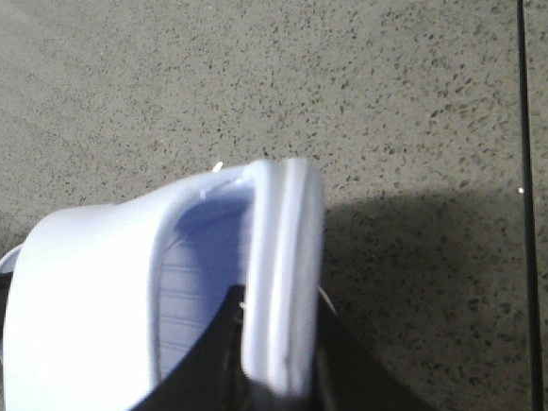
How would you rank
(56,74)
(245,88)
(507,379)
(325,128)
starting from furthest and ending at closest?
(56,74) > (245,88) > (325,128) > (507,379)

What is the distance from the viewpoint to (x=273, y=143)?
9.49 inches

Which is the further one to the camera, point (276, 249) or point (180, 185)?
point (180, 185)

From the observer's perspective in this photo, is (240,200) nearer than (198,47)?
Yes

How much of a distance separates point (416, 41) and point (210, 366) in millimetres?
182

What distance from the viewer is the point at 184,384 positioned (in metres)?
0.074

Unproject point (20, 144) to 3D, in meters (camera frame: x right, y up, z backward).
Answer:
(-0.237, 0.057, -0.430)

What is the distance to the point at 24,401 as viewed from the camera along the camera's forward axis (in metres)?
0.126

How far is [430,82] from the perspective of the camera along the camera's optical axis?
19.9cm

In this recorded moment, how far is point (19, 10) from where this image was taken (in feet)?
1.892

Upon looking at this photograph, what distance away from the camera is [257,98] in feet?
0.855

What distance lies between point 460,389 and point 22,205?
35.9cm

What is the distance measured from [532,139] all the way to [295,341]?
132 millimetres

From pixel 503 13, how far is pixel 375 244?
4.21 inches

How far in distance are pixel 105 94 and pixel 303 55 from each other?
19.2cm

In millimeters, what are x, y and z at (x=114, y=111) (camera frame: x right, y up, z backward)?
(-122, 72, -351)

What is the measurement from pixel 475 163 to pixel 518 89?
0.032 meters

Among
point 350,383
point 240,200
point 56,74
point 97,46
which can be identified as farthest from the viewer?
point 56,74

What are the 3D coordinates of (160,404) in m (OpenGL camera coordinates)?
(-0.016, -0.029, -0.068)

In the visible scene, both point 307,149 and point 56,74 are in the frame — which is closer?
point 307,149

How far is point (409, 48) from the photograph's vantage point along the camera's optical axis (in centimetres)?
21.1

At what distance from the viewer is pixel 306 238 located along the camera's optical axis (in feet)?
0.292

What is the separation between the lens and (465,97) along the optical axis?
18.8 centimetres
